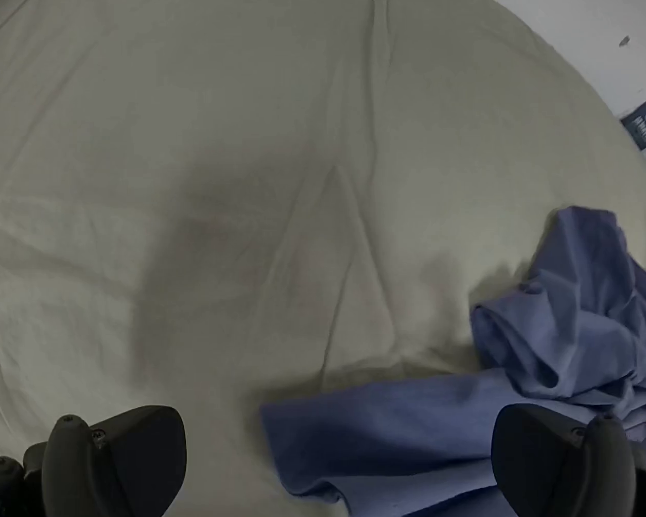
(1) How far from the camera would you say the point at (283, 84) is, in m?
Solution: 0.164 metres
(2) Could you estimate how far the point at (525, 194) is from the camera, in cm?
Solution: 19.5 centimetres
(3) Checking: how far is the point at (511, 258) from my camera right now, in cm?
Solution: 17.2 centimetres
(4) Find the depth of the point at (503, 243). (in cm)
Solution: 17.3 centimetres
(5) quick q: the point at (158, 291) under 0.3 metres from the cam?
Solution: yes
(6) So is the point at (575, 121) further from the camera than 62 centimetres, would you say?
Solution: no
